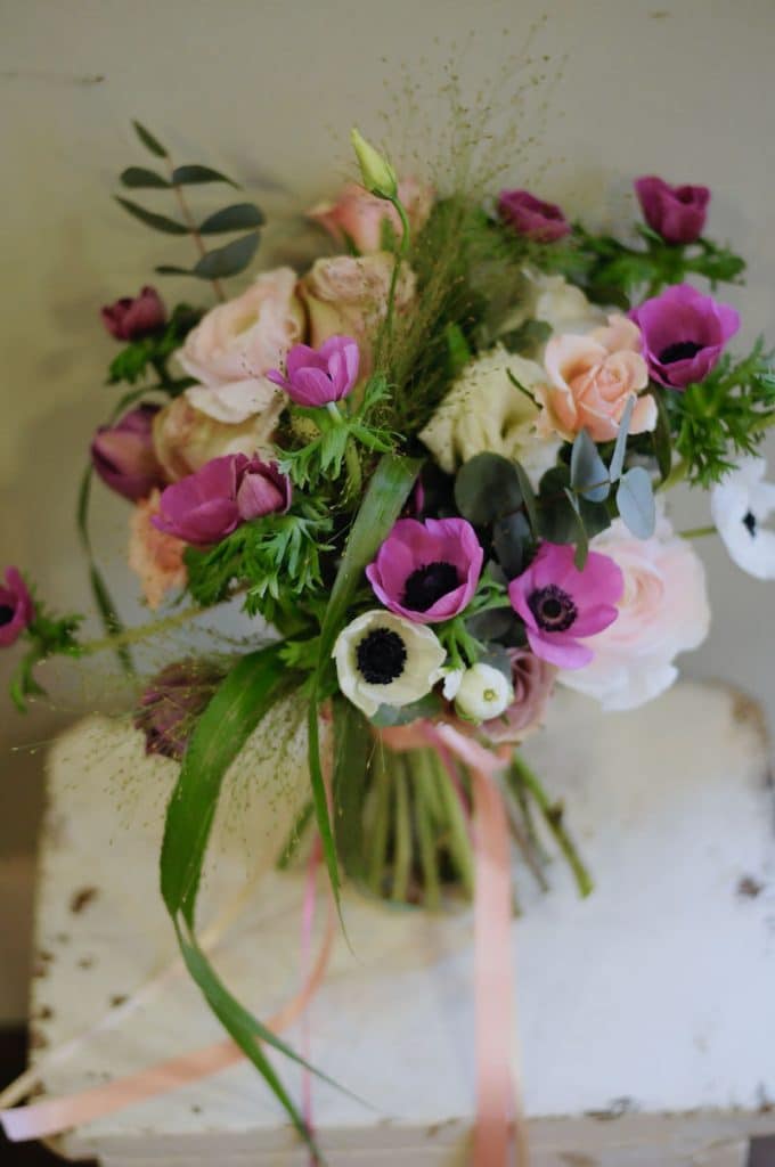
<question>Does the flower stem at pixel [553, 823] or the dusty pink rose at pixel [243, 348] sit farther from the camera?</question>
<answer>flower stem</answer>
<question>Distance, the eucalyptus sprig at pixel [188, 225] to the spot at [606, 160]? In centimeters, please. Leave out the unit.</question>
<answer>23.8</answer>
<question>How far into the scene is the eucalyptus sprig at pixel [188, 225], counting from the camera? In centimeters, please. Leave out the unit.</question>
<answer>88.4</answer>
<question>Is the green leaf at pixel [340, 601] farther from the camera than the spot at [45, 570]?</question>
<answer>No</answer>
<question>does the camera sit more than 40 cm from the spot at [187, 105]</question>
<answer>Yes</answer>
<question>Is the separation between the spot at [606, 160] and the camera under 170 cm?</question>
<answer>Yes</answer>
